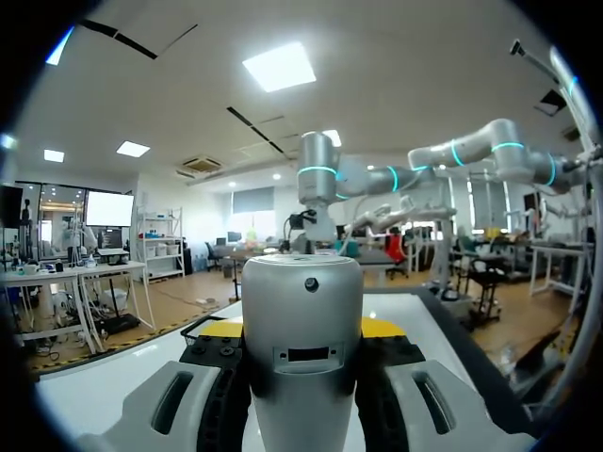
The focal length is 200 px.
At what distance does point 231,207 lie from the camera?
19.038 feet

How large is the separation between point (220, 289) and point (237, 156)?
266.5cm

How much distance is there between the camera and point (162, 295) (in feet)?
8.70

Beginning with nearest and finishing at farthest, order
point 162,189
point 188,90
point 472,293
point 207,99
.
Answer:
point 188,90, point 207,99, point 472,293, point 162,189

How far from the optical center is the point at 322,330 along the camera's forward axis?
0.217 feet

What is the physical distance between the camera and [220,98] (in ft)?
6.06

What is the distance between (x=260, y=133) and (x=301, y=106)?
3.075 ft

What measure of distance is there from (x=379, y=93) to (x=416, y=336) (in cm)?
254.0

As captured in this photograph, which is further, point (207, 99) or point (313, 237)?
point (207, 99)

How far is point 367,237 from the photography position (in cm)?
456.2

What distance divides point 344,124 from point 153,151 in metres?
3.45

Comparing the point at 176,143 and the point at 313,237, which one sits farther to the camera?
the point at 176,143

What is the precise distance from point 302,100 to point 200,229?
14.749 ft

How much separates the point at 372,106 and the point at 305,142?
94.38 inches

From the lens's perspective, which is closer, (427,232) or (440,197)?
(440,197)

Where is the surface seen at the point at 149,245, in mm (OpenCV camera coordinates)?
(-3617, 298, 3567)

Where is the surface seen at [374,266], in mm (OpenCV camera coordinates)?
(540, 265, 1497)

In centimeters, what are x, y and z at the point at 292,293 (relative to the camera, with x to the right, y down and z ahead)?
(-0.5, 2.1, 6.7)

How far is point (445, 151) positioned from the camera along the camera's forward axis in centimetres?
52.2

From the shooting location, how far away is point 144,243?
10.588 ft

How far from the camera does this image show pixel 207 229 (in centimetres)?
530.2

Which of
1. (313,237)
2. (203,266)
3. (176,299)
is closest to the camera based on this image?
(313,237)

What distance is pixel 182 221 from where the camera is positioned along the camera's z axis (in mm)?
4602
